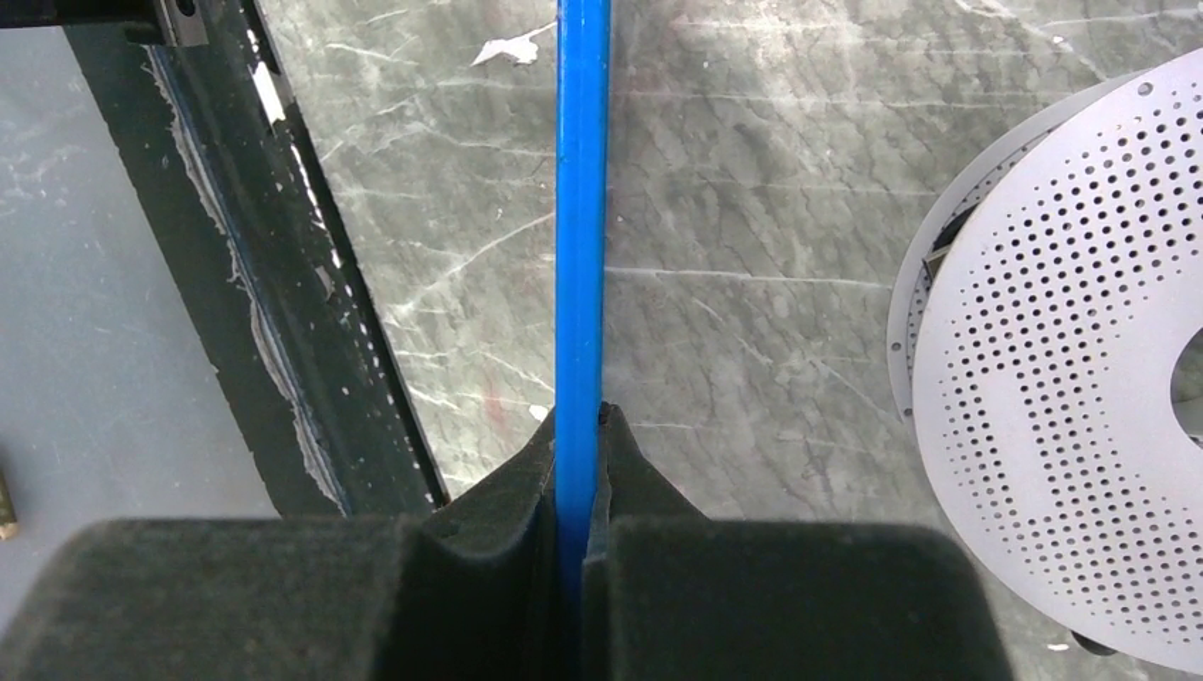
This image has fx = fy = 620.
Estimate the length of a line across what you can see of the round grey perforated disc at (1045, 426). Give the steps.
Physical size ≈ 18.3 cm
Endpoints: (1045, 109), (1045, 613)
Size in pixels = 613 − 109 = 504 px
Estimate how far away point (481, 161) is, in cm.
30.0
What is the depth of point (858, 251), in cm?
26.2
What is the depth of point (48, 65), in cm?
35.7
